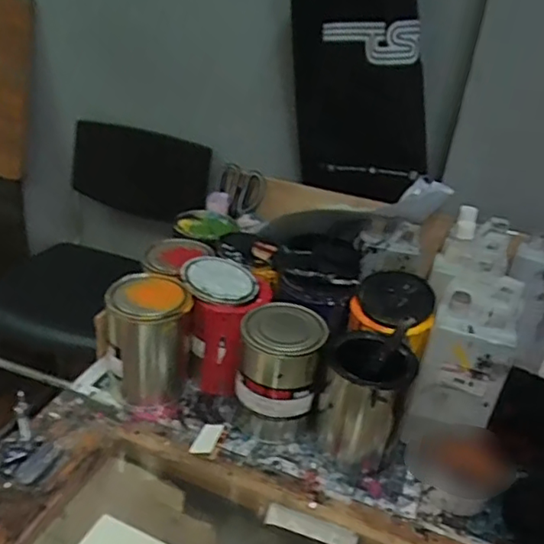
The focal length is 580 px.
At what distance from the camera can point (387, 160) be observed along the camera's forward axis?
1027 mm

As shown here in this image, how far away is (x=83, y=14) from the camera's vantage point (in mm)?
1150

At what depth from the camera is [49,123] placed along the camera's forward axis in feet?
3.98

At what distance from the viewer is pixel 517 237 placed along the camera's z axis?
0.89 m

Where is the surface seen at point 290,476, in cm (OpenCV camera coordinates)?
(2.2, 24.4, 69.4)

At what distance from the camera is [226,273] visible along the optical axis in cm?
80.1

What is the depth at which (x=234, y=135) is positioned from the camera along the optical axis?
45.86 inches

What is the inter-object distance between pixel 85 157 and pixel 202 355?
0.64 metres

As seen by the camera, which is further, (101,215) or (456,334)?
(101,215)

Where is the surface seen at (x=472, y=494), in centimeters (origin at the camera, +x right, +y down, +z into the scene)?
(22.7, 25.2, 65.8)

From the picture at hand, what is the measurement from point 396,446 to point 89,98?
1014 mm

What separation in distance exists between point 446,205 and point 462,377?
33.6 centimetres

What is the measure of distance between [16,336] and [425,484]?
0.76 metres

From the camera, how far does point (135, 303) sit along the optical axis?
732 mm

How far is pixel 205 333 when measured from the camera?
760 millimetres

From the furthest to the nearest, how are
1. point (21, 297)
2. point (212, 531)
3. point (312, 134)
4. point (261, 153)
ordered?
point (21, 297), point (261, 153), point (312, 134), point (212, 531)

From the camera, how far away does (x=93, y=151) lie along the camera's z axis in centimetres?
120.9

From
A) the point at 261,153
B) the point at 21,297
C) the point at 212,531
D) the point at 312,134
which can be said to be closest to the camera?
the point at 212,531

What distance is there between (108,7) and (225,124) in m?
0.31

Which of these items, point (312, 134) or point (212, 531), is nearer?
point (212, 531)

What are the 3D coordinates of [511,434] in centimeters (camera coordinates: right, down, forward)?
(30.5, 20.6, 73.8)

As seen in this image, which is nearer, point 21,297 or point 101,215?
point 101,215

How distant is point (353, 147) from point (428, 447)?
53.6cm
